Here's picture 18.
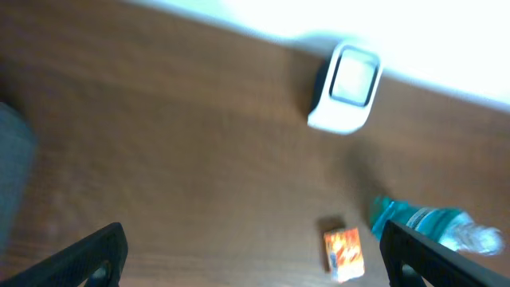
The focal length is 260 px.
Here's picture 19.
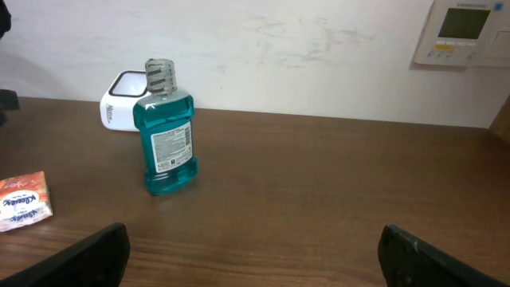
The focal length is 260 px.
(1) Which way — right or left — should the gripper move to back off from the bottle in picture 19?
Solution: Right.
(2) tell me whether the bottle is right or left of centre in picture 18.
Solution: Right.
